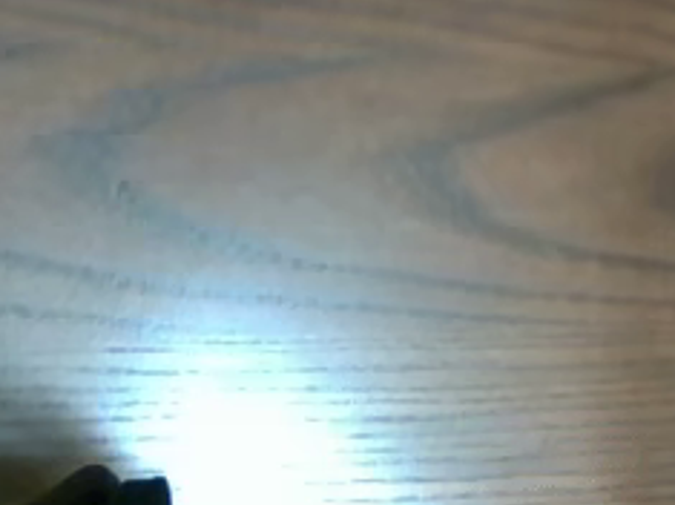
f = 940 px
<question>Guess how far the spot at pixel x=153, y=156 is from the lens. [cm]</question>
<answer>approximately 31.2 cm</answer>
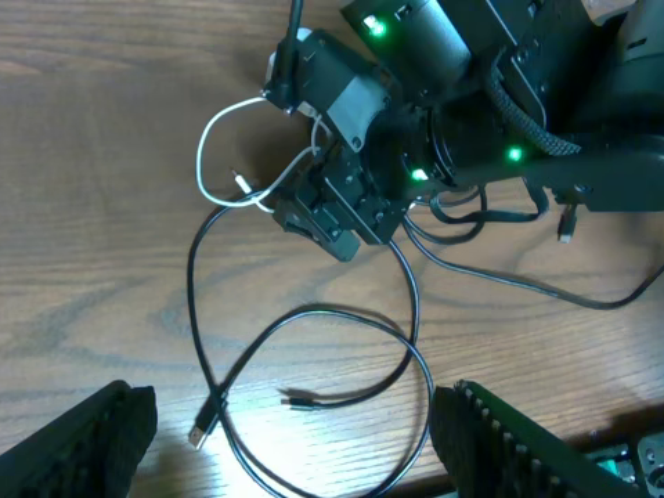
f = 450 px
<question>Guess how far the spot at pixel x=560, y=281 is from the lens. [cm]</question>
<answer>approximately 44.1 cm</answer>
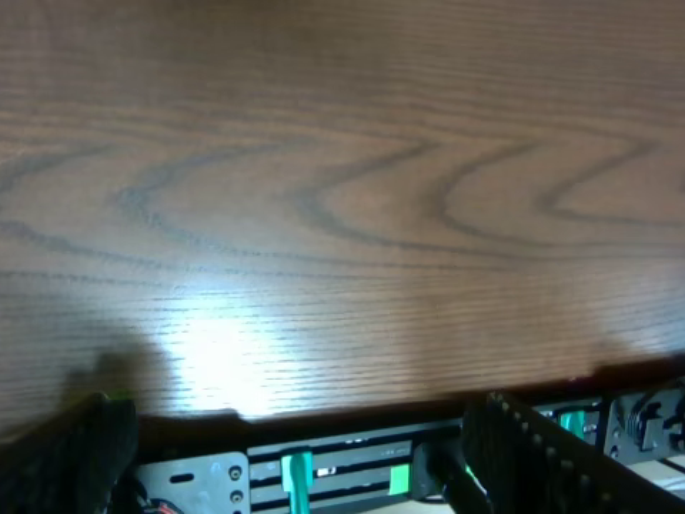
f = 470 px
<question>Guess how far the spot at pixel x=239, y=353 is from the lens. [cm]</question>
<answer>approximately 32.3 cm</answer>
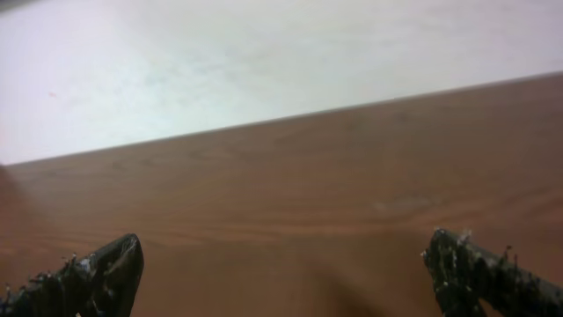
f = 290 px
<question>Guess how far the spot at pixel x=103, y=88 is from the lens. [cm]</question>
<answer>approximately 67.2 cm</answer>
